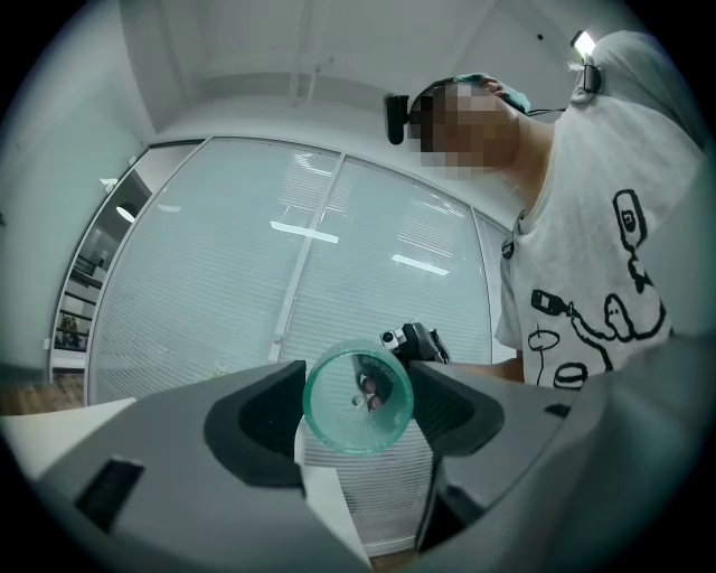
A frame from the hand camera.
In this photo, of point (284, 186) and point (239, 271), the more distant one is point (284, 186).
Point (280, 147) has a depth from the camera of 35.7 in.
The estimated depth of point (239, 323) from the camera is 21.5 in.
